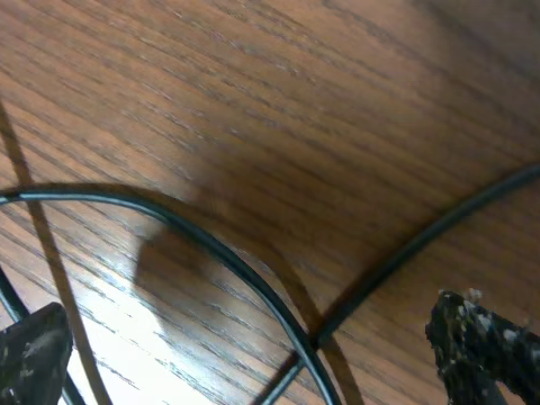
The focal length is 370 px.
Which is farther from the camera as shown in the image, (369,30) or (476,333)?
(369,30)

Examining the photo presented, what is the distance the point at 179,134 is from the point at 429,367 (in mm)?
109

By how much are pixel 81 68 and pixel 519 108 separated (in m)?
0.14

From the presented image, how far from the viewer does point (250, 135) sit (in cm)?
11.6

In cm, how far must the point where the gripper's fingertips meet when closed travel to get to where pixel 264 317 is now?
2.6

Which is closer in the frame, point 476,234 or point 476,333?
point 476,333

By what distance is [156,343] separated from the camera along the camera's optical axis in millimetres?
120

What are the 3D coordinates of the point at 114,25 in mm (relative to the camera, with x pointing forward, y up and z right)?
(115, 58, -51)

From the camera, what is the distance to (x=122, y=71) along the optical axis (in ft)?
0.38

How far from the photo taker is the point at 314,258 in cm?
11.8

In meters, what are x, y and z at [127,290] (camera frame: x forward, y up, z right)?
(0.120, -0.030, -0.048)

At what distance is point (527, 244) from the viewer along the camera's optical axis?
11.7 centimetres

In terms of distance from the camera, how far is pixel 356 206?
4.61 inches

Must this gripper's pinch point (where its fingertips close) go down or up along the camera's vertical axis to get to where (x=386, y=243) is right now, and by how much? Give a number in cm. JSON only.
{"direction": "up", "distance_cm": 2.2}

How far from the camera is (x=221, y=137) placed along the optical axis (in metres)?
0.12

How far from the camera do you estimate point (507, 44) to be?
0.373ft

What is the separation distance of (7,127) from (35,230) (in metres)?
0.04

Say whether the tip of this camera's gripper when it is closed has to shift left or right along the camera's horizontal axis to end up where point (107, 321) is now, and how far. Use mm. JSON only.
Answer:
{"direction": "left", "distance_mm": 48}

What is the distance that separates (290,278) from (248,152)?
0.04 metres

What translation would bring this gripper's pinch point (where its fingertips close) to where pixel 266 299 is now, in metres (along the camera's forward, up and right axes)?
(0.023, 0.003, 0.006)

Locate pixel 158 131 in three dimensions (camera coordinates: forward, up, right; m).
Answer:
(0.117, 0.023, -0.037)

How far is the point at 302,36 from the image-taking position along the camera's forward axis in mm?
114

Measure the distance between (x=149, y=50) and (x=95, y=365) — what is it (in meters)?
0.11

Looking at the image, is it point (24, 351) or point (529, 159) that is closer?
point (24, 351)

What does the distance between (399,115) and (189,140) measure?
66mm
